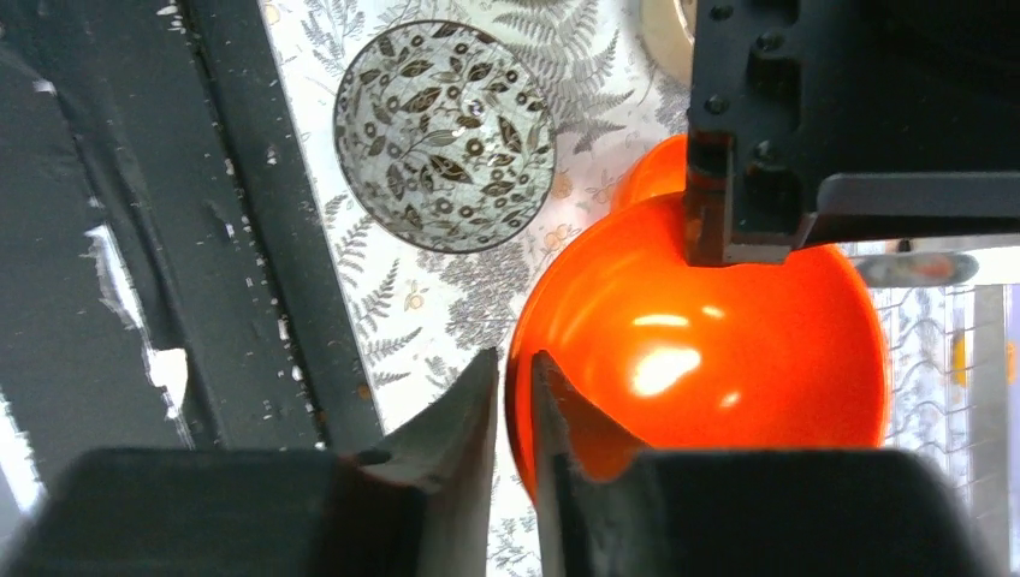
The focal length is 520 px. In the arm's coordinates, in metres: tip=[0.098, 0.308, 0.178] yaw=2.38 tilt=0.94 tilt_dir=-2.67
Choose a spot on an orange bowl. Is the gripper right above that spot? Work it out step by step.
Orange bowl: at (724, 357)
Going straight down, the gripper lands at: (393, 322)
Error right in the picture ≈ 0.077 m
Error up in the picture ≈ -0.004 m
Picture right, in the arm's axes = (cos(yaw), sin(yaw)) = (cos(2.38), sin(2.38)) = (-0.724, 0.690)
Picture up, in the arm's axes = (-sin(yaw), cos(yaw)) = (-0.690, -0.724)
Move = error right × picture right + error up × picture up = 0.077 × (-0.724, 0.690) + (-0.004) × (-0.690, -0.724) = (-0.053, 0.056) m
New position = tip + move = (0.098, 0.308) + (-0.053, 0.056) = (0.045, 0.364) m
Length of the move = √((-0.053)² + 0.056²) = 0.077 m
Lined up (within 0.02 m)? 0.077 ≥ 0.02, so no
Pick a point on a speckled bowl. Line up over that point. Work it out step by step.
Speckled bowl: at (444, 138)
Going straight down, the gripper lands at: (393, 322)
Error right in the picture ≈ 0.027 m
Error up in the picture ≈ 0.109 m
Picture right, in the arm's axes = (cos(yaw), sin(yaw)) = (cos(2.38), sin(2.38)) = (-0.724, 0.690)
Picture up, in the arm's axes = (-sin(yaw), cos(yaw)) = (-0.690, -0.724)
Move = error right × picture right + error up × picture up = 0.027 × (-0.724, 0.690) + 0.109 × (-0.690, -0.724) = (-0.095, -0.060) m
New position = tip + move = (0.098, 0.308) + (-0.095, -0.060) = (0.003, 0.248) m
Length of the move = √((-0.095)² + (-0.060)²) = 0.112 m
Lined up before the move (within 0.02 m)? 0.112 ≥ 0.02, so no
